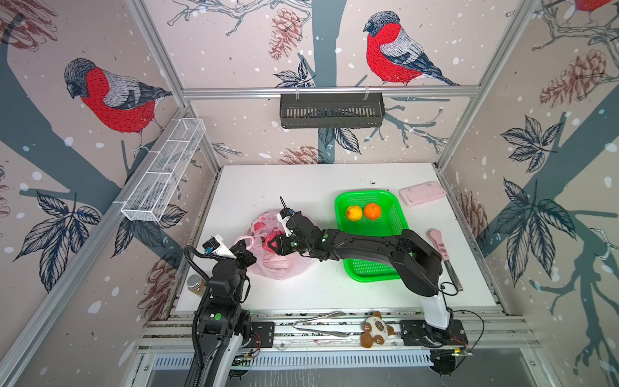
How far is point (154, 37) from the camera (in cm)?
79.8
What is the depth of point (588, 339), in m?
0.58
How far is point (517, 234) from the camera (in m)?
0.79
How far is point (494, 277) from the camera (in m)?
0.91
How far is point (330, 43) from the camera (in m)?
0.86
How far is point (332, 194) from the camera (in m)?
1.14
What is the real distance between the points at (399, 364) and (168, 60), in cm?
128.0
